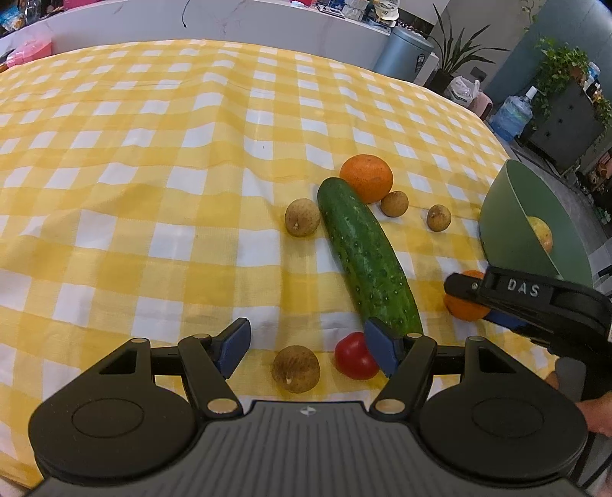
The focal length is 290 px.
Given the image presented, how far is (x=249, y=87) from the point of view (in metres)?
0.300

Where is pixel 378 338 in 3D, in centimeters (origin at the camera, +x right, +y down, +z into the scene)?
(3.1, 3.6, 11.8)

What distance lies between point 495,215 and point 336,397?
22.9 centimetres

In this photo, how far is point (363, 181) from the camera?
22.7 centimetres

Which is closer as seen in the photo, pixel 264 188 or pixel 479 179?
pixel 264 188

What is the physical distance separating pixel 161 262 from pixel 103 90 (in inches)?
10.37

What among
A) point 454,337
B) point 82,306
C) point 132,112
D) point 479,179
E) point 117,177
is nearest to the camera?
point 82,306

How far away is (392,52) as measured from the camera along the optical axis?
1.199m

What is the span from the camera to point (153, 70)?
278 mm

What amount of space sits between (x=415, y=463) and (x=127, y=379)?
74 mm

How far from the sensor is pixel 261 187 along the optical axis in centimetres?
21.8

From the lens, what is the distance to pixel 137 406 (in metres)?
0.052

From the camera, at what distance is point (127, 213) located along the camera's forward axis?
175 mm

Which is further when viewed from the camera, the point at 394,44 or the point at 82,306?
the point at 394,44

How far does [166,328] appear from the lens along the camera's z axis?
151 mm

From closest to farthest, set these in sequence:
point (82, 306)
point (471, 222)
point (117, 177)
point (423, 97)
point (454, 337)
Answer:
point (82, 306) < point (117, 177) < point (454, 337) < point (471, 222) < point (423, 97)

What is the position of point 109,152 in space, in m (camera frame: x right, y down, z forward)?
(-0.176, -0.091, 0.197)

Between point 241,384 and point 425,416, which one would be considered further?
point 241,384

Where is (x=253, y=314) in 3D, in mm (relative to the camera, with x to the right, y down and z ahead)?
(-33, 36, 170)

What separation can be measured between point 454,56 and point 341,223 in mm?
2029

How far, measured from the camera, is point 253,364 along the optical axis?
0.155 m

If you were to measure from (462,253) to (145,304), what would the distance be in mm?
281

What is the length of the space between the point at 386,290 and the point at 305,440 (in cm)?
13.1
